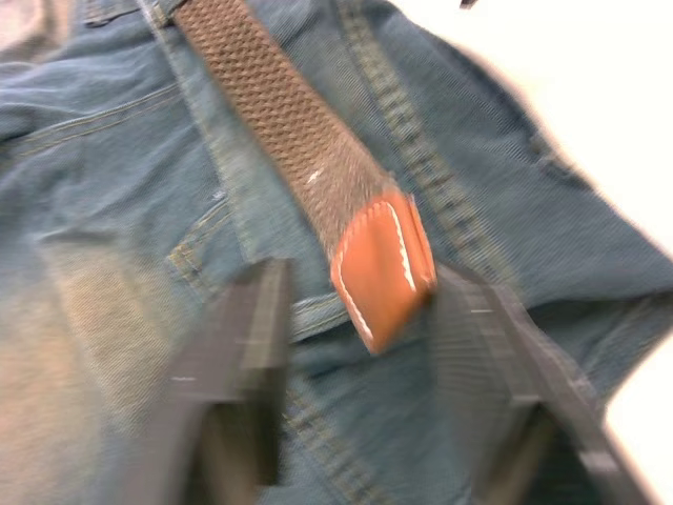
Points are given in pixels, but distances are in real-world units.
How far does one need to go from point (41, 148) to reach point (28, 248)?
4.1 cm

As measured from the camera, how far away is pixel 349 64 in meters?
0.141

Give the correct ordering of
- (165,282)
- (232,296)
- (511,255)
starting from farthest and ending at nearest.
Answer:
1. (165,282)
2. (511,255)
3. (232,296)

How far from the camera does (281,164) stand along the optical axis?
0.137 metres

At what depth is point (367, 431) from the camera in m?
0.115

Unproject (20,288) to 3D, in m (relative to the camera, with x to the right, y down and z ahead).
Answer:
(-0.118, 0.014, 0.153)

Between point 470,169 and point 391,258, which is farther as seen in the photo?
point 470,169

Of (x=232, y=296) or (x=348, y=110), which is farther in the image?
(x=348, y=110)

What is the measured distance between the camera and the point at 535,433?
0.058 meters

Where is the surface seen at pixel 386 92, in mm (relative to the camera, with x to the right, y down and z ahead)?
(16, -53, 136)

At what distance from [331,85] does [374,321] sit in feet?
0.285

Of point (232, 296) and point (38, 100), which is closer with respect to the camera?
point (232, 296)

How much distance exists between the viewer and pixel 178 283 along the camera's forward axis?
14.4cm

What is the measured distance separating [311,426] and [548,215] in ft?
0.289

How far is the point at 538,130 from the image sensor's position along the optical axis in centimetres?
12.1

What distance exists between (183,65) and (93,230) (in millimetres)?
73

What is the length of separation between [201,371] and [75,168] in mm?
140

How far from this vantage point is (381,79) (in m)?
0.137

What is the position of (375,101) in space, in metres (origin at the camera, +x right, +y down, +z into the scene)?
(0.013, -0.049, 0.136)

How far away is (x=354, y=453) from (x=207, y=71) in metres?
0.142

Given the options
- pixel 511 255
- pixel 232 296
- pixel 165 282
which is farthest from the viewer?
pixel 165 282

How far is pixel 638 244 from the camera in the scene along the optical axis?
0.103 metres

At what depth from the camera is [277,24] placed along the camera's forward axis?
148 millimetres
